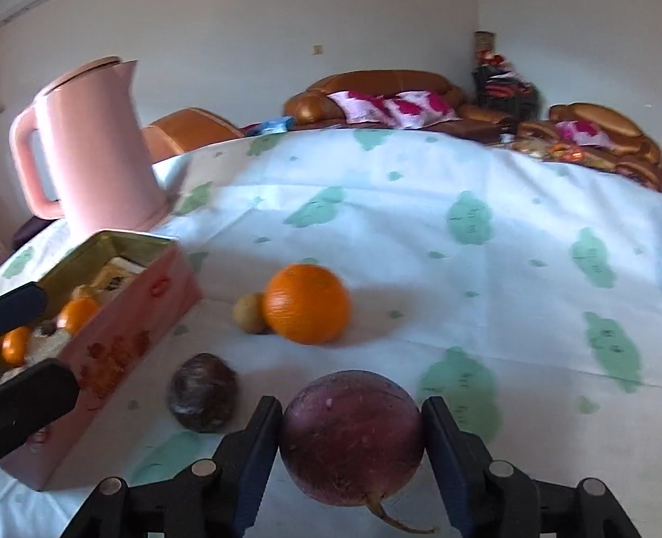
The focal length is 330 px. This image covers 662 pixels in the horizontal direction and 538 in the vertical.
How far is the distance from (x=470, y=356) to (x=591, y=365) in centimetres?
7.9

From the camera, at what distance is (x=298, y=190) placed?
1.137ft

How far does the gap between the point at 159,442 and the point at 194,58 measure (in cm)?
263.3

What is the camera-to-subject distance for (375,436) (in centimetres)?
8.7

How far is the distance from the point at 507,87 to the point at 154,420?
410.8 centimetres

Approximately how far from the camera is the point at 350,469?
0.083m

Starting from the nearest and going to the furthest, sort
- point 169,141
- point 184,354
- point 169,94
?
point 184,354
point 169,141
point 169,94

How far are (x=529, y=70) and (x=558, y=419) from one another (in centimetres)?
447.2

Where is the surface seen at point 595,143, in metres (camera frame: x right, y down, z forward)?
(2.349, -1.271, 2.155)

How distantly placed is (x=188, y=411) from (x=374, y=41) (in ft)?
11.307

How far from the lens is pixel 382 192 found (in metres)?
0.320

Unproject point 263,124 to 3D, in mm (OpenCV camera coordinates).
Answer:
(-325, -695, 1452)

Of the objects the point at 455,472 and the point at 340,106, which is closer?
the point at 455,472

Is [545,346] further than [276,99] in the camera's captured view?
No

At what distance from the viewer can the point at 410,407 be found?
3.86 inches

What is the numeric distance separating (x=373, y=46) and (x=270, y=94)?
117.7cm

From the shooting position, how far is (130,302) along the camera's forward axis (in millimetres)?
177

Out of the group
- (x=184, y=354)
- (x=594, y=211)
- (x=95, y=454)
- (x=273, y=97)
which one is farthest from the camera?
(x=273, y=97)

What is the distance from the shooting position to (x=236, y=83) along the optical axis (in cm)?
222.0

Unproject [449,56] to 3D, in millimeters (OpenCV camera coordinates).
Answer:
(1329, -2596, 3175)

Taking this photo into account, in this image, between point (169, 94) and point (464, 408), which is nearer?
point (464, 408)

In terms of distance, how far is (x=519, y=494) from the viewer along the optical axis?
5.4 cm

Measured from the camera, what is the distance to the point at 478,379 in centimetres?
15.0
